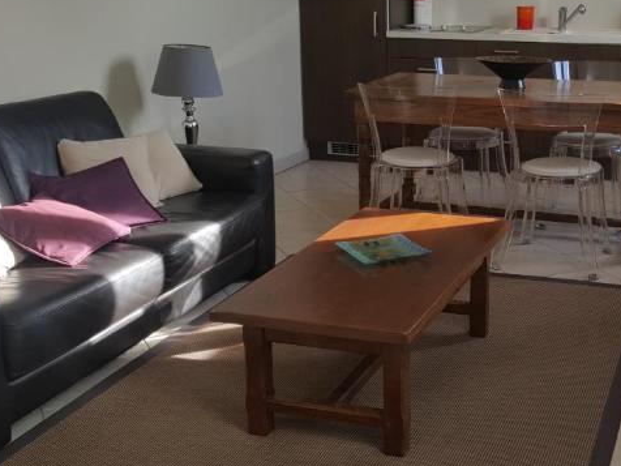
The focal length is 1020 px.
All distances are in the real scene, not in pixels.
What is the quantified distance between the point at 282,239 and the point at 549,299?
159 cm

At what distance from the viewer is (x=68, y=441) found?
10.7 ft

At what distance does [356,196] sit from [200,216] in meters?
2.05

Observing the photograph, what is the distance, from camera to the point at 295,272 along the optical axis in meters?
3.44

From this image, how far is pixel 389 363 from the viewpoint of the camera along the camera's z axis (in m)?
2.98

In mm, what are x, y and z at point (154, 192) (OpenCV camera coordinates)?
(-656, -174, 4471)

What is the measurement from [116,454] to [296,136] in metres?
4.22

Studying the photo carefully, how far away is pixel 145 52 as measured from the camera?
210 inches

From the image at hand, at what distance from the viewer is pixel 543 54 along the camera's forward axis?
21.5 feet

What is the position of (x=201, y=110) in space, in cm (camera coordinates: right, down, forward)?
(-61, -69, 587)

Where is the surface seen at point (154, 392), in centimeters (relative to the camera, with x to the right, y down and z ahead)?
(-52, 54, 360)

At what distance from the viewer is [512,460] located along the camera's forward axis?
3011mm

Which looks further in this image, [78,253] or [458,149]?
[458,149]

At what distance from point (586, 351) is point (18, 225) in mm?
2104

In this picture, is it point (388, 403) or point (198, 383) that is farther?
point (198, 383)

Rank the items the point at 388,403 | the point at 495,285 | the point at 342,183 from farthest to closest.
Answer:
1. the point at 342,183
2. the point at 495,285
3. the point at 388,403

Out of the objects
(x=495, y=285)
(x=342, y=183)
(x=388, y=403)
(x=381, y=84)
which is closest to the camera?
(x=388, y=403)

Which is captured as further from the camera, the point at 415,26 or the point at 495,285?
the point at 415,26

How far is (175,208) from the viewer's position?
441cm

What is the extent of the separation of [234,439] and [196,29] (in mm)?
3133

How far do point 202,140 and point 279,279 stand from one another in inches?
106

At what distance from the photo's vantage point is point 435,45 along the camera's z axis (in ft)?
22.1

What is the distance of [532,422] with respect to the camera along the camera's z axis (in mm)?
3235
